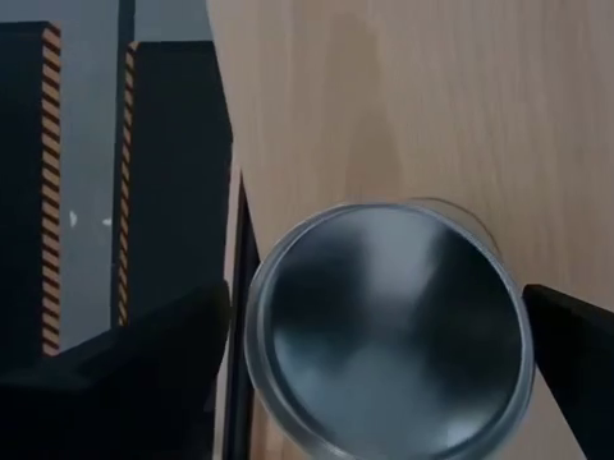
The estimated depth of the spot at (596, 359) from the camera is 0.07 meters.
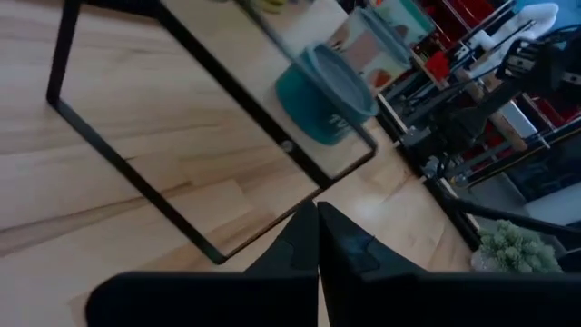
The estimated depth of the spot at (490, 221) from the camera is 0.72 meters.
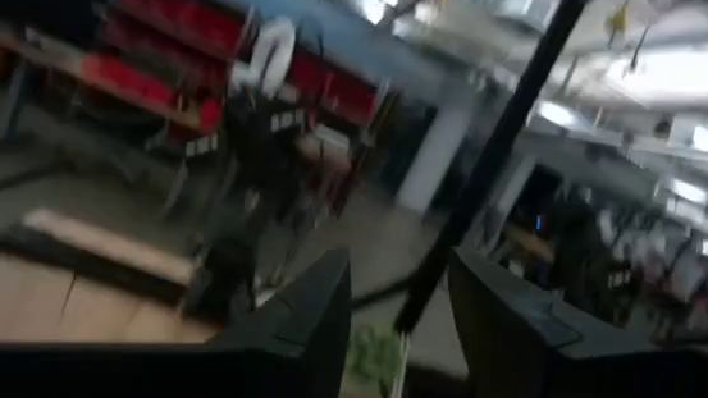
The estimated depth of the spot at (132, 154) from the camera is 3.37 meters.
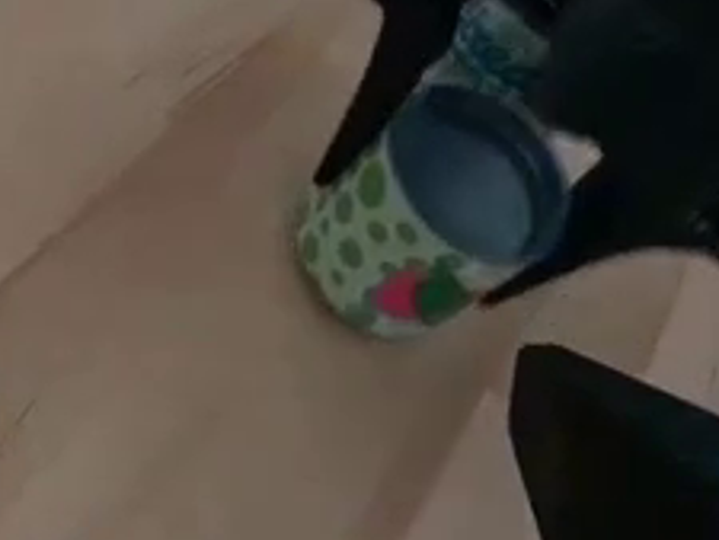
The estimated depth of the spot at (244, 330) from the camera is 0.33 meters.
